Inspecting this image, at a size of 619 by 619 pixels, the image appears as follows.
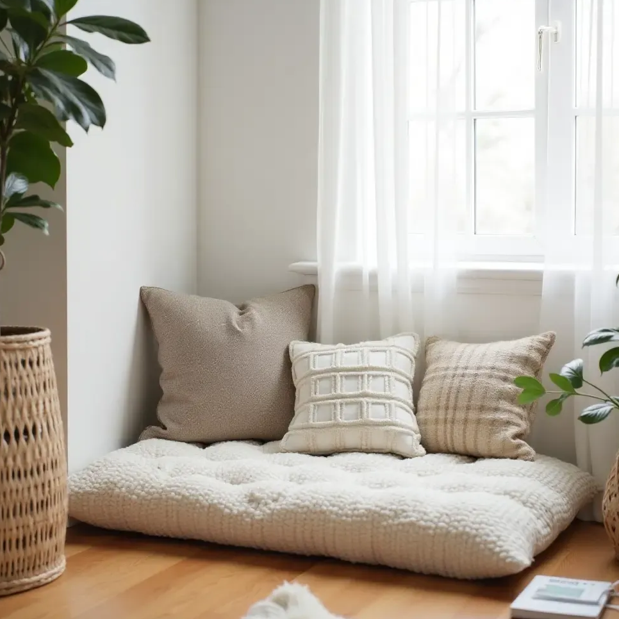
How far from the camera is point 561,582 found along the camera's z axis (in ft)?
6.75

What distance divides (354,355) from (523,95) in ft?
3.06

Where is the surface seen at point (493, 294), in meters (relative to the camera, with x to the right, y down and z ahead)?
(0.54, -0.04, 2.84)

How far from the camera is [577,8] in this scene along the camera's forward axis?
8.98 feet

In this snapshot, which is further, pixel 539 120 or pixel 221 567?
pixel 539 120

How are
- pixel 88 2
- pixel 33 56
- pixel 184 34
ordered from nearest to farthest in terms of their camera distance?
1. pixel 33 56
2. pixel 88 2
3. pixel 184 34

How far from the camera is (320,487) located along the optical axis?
2.33 meters

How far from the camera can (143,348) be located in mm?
2942

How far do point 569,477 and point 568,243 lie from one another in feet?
2.15

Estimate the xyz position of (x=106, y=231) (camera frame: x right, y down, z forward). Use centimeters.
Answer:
(-56, -22, 272)

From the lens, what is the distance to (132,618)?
1934 mm

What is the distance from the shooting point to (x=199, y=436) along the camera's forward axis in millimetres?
2822

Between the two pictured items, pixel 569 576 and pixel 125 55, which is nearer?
pixel 569 576

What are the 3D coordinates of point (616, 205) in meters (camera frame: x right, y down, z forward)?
(0.83, -0.28, 2.63)

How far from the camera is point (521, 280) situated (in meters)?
2.80

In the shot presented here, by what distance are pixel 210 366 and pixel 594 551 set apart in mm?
1159

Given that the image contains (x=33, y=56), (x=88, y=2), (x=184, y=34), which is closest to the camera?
(x=33, y=56)

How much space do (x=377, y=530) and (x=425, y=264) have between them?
99 cm

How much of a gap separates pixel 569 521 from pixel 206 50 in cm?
185

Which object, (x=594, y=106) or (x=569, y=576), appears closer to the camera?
(x=569, y=576)

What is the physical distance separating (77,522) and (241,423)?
528 millimetres

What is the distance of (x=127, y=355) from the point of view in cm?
285

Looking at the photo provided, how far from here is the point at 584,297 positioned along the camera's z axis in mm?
2671
